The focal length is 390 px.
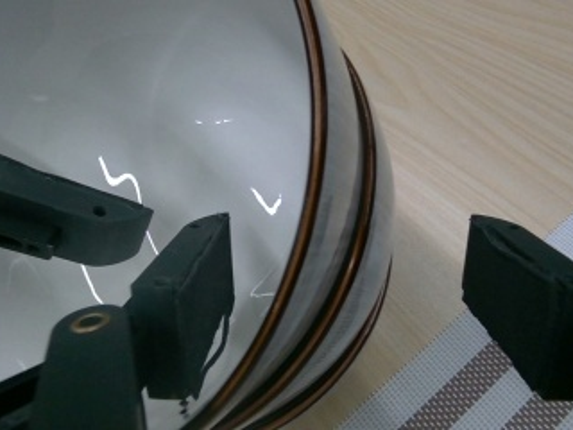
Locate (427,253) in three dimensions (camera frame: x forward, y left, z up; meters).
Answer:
(0.177, -0.066, -0.018)

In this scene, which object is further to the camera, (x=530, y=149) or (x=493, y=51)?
(x=493, y=51)

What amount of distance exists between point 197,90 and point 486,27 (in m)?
0.207

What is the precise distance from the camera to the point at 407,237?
0.183m

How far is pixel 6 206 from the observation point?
0.302ft

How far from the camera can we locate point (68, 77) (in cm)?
14.7

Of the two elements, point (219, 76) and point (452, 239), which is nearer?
point (219, 76)

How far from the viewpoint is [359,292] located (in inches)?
3.08

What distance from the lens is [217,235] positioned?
0.083 meters

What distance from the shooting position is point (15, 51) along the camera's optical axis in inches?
5.24

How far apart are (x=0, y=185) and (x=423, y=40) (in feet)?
0.823

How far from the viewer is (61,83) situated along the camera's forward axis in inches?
5.77

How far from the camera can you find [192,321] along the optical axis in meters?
0.070

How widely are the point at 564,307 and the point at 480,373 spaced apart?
0.101m

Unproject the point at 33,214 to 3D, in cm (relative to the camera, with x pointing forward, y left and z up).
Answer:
(9.3, 5.7, 0.0)

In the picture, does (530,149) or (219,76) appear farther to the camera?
(530,149)

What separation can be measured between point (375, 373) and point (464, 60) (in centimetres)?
19.7
